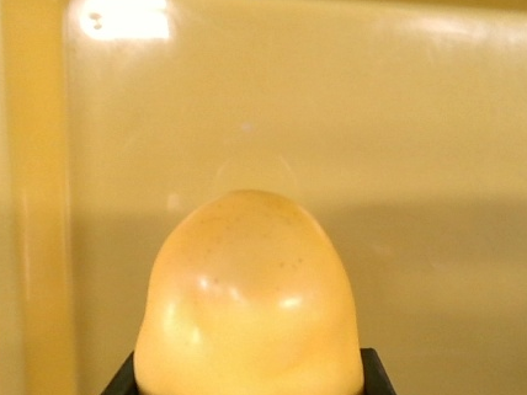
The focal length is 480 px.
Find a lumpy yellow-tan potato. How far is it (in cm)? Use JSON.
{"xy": [248, 358], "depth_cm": 12.1}
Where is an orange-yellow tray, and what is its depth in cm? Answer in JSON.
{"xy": [452, 85], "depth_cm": 21.2}
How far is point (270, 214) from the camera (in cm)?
13.4
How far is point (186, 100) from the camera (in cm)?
20.8
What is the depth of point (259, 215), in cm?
13.3
